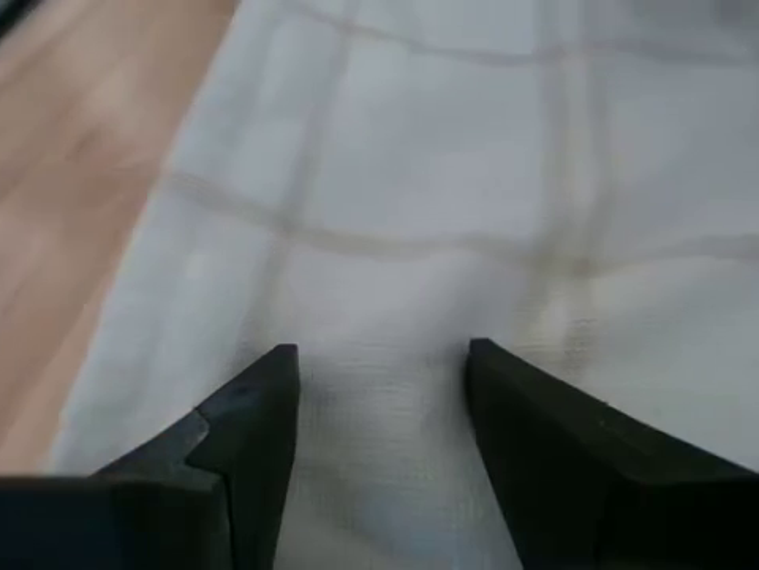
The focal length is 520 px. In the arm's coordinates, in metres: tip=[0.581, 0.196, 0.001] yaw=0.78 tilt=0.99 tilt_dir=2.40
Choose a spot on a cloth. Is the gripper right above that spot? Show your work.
Cloth: at (532, 173)
Going straight down, the gripper lands at: (386, 373)
Error right in the image: about 0.039 m
Error up in the image: about 0.051 m
Image right, in the arm's axes = (cos(yaw), sin(yaw)) = (cos(0.78), sin(0.78)) = (0.711, 0.703)
Image up, in the arm's axes = (-sin(yaw), cos(yaw)) = (-0.703, 0.711)
Move = error right * image right + error up * image up = 0.039 * (0.711, 0.703) + 0.051 * (-0.703, 0.711) = (-0.008, 0.064) m
Target = tip + move = (0.581, 0.196) + (-0.008, 0.064) = (0.573, 0.260) m
Length of the move = sqrt((-0.008)^2 + 0.064^2) = 0.064 m
Lined up (within 0.02 m)? 0.064 >= 0.02, so no
